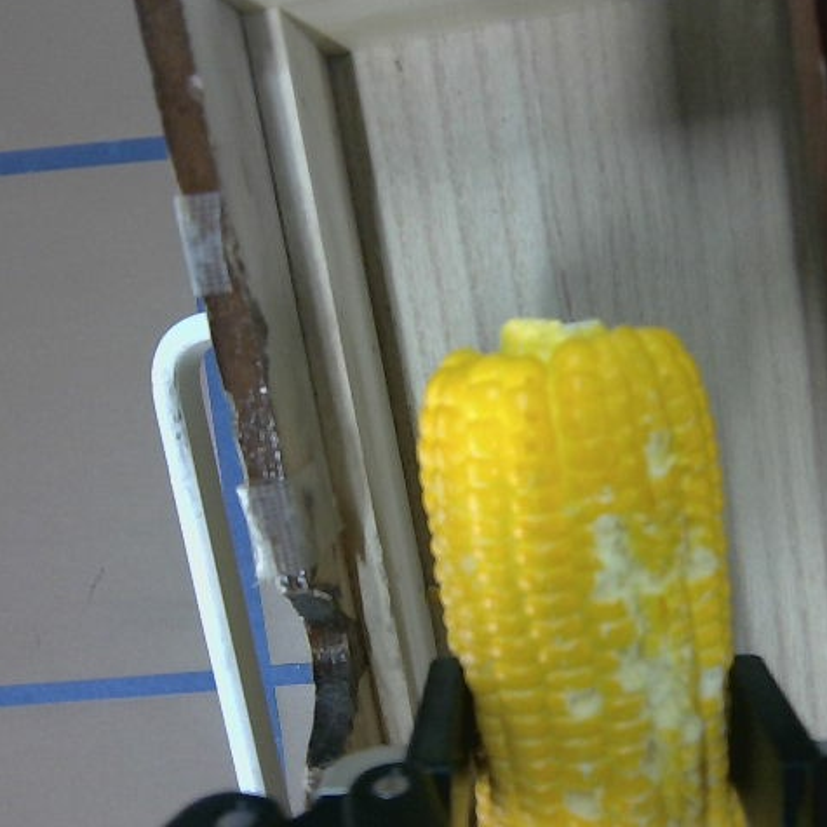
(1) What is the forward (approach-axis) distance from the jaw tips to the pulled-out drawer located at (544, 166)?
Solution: 86 mm
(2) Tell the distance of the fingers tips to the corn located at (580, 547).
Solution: 47 mm
